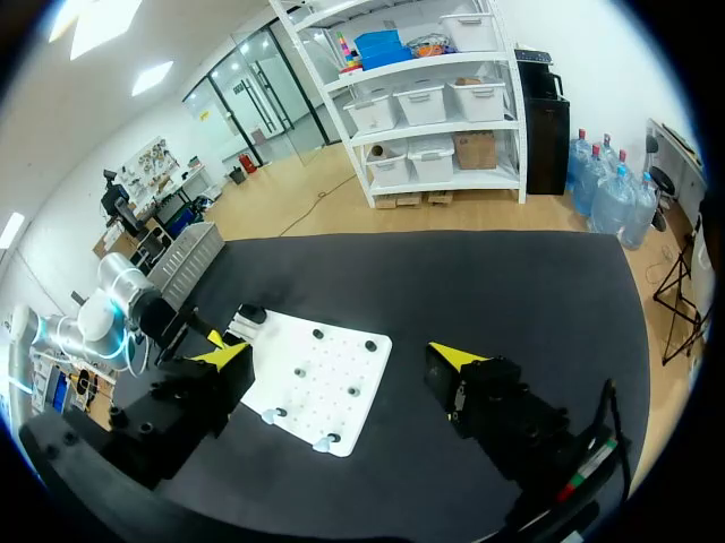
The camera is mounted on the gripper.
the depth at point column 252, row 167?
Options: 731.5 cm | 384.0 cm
384.0 cm
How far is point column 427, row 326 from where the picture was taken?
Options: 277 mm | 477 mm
277 mm
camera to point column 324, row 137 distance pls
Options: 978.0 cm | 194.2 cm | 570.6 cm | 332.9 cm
332.9 cm
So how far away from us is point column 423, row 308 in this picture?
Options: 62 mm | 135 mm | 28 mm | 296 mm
296 mm
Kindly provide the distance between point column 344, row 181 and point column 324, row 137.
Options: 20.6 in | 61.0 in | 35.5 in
61.0 in
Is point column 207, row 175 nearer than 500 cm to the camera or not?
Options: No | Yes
Yes
